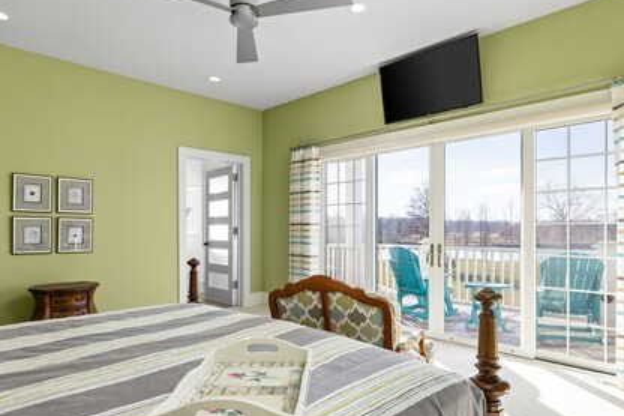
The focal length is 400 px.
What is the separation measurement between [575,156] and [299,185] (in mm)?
2874

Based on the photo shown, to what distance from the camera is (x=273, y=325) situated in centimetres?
194

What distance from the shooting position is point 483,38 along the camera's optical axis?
3687mm

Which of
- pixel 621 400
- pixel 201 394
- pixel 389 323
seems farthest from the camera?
pixel 621 400

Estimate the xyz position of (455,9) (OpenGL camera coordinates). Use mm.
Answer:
(1091, 1508, -3207)

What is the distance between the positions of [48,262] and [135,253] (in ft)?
2.76

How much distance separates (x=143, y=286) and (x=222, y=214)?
187cm

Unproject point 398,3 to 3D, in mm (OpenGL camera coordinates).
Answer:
(634, 1505, -3095)

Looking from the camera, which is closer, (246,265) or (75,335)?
(75,335)

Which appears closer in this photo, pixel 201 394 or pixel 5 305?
pixel 201 394

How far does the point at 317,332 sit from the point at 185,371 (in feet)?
2.27

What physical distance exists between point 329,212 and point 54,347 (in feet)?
12.9

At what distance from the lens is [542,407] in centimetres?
257

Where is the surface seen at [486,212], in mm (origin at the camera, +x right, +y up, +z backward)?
(1698, -53, -3993)

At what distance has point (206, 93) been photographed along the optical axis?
5042 millimetres

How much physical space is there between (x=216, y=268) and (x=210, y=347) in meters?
4.82

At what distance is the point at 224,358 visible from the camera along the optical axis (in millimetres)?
1337

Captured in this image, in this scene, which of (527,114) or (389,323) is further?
(527,114)

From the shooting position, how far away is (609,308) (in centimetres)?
318

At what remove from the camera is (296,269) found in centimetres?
510

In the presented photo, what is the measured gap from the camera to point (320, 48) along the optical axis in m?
3.83

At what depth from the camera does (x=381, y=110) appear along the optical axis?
174 inches

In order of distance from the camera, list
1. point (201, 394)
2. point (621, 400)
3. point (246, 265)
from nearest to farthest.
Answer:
point (201, 394)
point (621, 400)
point (246, 265)
